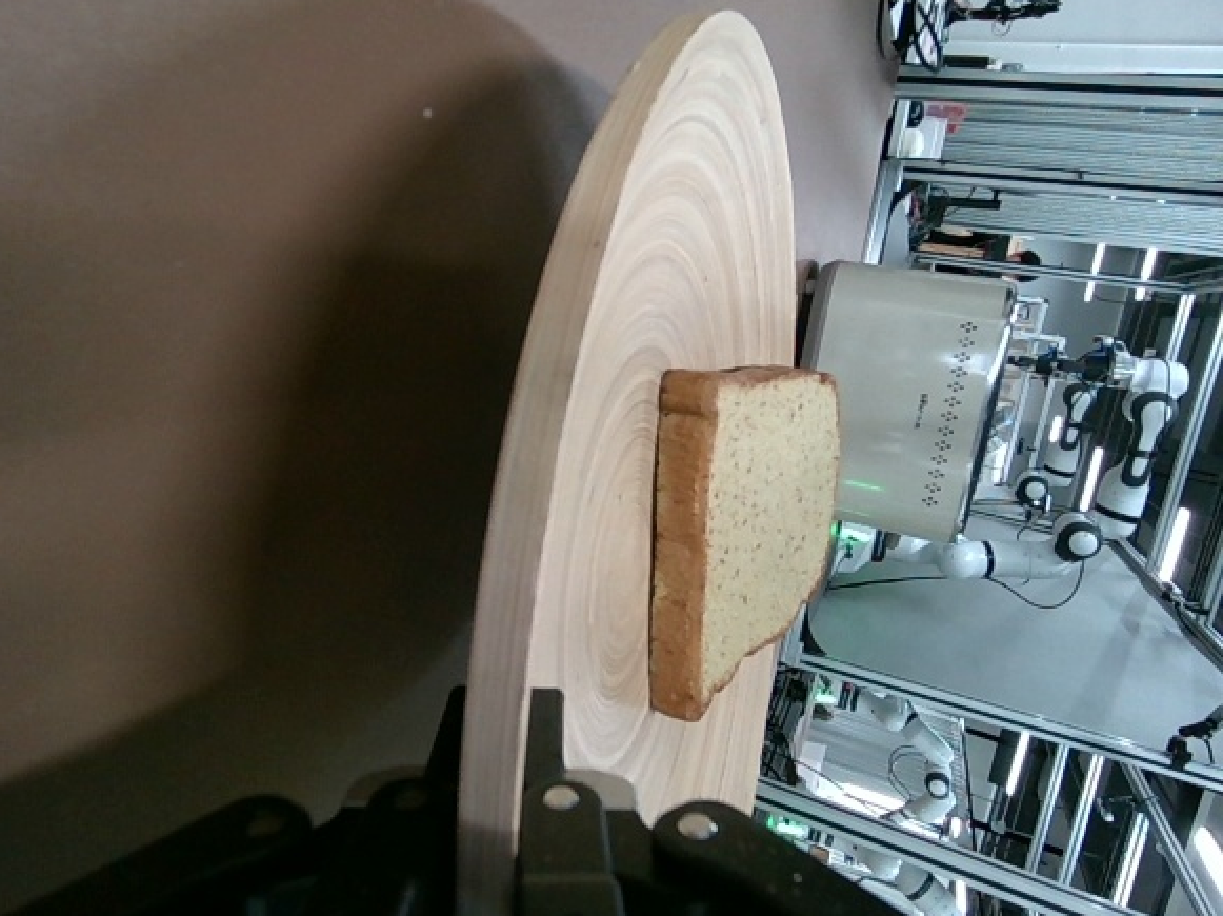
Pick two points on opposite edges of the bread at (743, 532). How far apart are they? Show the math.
Physical span: about 9.7 cm
Endpoints: (739, 666), (749, 367)
Span in the image = sqrt((749 - 739)^2 + (666 - 367)^2) = 299 px
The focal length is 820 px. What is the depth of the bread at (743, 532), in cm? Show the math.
Distance = focal length * physical span / span in the image = 820 * 9.7 / 299 = 26.6 cm
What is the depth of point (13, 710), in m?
0.114
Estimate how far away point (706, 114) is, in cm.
20.9
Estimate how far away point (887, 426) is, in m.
0.729
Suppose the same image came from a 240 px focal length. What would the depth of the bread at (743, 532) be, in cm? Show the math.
Distance = focal length * physical span / span in the image = 240 * 9.7 / 299 = 7.8 cm
